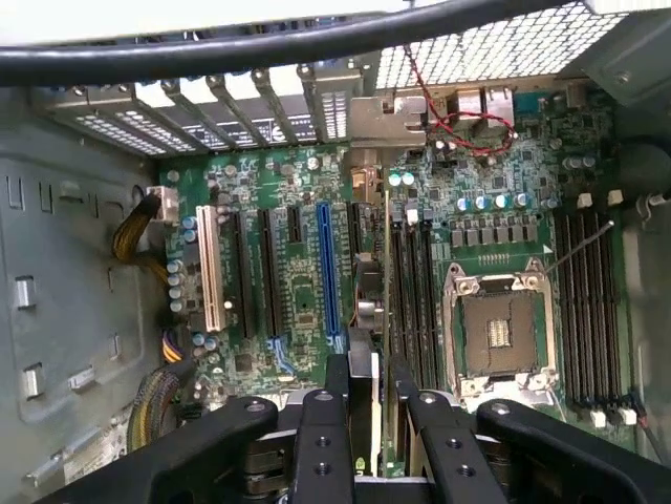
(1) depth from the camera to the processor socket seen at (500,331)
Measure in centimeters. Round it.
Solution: ~29 cm
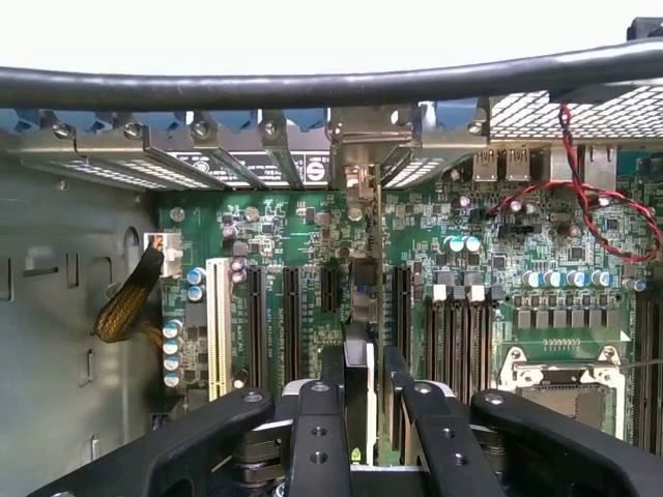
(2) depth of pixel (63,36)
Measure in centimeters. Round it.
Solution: ~8 cm
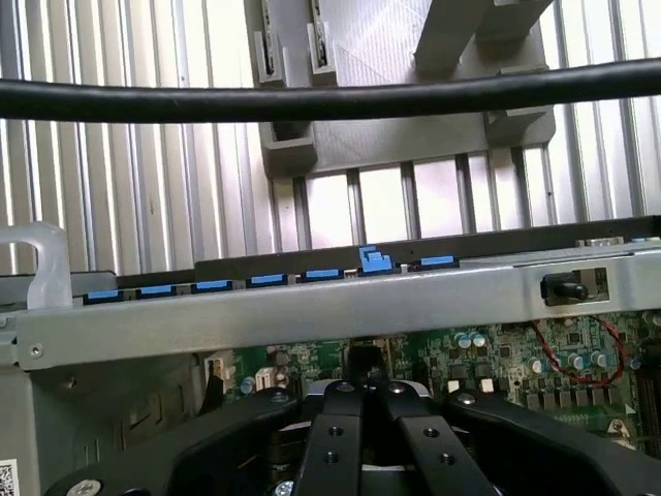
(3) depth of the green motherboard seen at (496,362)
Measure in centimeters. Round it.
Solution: ~27 cm
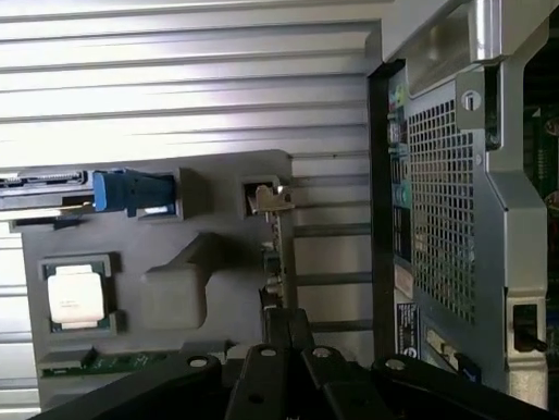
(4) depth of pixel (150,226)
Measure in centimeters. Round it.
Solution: ~34 cm
